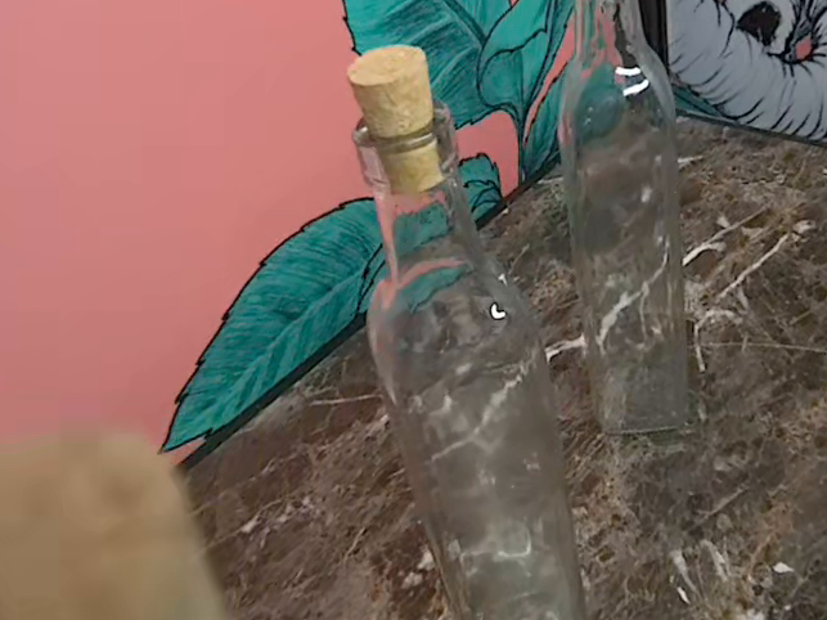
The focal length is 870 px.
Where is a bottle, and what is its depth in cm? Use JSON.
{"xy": [454, 335], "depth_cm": 27.3}
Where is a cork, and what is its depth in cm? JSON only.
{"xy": [386, 77], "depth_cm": 23.8}
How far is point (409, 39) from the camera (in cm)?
63.6
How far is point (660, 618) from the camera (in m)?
0.405
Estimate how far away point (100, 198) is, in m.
0.486
